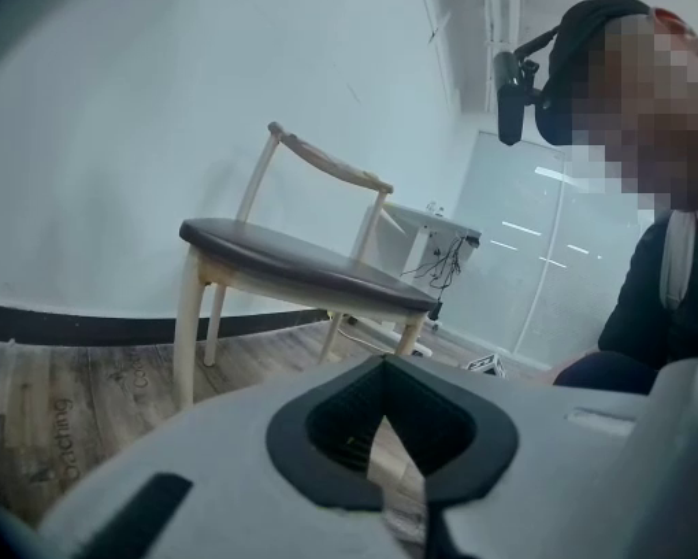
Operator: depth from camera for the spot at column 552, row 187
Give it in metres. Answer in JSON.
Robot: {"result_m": 1.428}
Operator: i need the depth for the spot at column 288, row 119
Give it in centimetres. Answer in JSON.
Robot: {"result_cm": 55.0}
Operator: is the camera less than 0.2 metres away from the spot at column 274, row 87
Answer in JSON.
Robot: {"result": false}
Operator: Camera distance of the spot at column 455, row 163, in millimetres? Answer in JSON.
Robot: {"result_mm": 1945}
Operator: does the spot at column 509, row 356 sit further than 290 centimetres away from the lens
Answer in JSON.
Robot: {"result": false}
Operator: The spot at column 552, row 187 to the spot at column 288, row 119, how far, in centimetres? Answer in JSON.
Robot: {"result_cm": 254.3}
